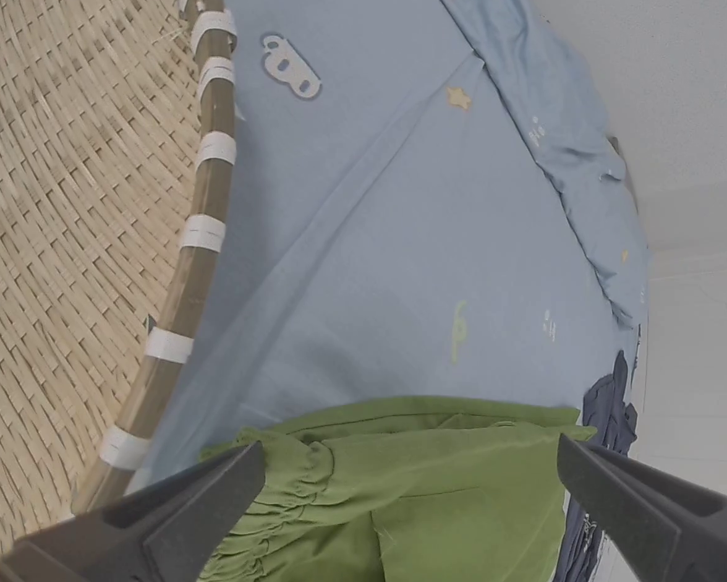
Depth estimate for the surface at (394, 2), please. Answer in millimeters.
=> Looks like 251 mm.
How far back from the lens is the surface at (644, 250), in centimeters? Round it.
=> 67 cm.
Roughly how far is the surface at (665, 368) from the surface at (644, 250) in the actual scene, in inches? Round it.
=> About 17 in.
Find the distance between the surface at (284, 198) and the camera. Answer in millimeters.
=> 176 mm, roughly.
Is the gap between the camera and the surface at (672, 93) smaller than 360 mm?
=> no
